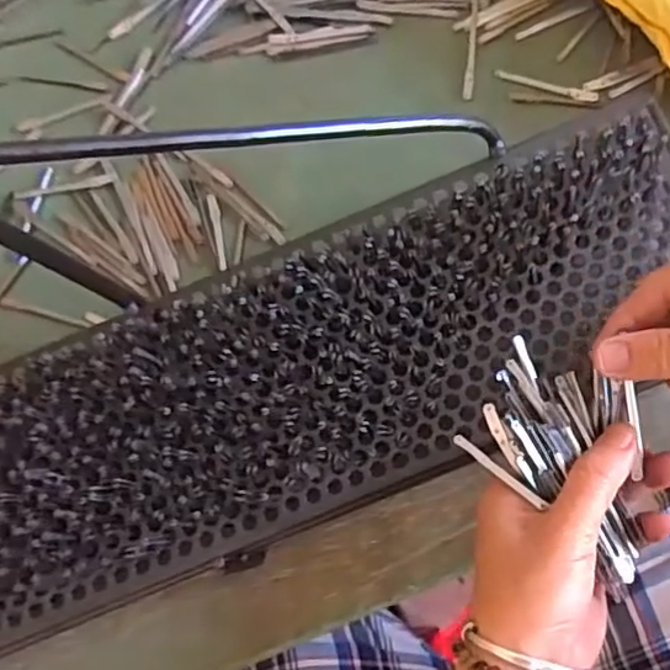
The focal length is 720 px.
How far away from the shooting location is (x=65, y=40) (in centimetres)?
56.7

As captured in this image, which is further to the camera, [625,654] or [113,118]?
[113,118]

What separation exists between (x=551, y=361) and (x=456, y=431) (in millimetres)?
60

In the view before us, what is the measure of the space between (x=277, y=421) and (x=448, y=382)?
0.292ft

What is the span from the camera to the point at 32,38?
0.58 metres

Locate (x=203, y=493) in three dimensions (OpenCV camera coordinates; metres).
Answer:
(-0.063, 0.082, 0.380)

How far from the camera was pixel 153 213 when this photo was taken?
51.3 centimetres

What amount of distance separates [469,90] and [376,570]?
12.08 inches

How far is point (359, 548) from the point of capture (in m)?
0.42

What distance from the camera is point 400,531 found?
16.39 inches

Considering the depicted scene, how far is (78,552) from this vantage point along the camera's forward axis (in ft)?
1.28

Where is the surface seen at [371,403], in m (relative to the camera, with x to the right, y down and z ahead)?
(0.020, 0.036, 0.368)

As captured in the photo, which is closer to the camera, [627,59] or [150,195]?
[627,59]

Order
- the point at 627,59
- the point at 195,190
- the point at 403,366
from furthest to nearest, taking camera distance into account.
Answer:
the point at 195,190 → the point at 627,59 → the point at 403,366

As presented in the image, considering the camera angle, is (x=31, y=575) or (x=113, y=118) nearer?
(x=31, y=575)

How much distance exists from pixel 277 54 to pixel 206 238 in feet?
0.44

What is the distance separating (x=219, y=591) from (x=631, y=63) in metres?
0.41

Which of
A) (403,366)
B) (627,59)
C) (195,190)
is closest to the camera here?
(403,366)

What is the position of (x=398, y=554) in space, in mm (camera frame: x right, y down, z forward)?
(38, 130, 413)

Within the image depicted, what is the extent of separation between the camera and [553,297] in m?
0.36

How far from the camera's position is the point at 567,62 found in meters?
0.46

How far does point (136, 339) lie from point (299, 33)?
0.796 feet

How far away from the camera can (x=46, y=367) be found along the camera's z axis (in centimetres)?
41.2
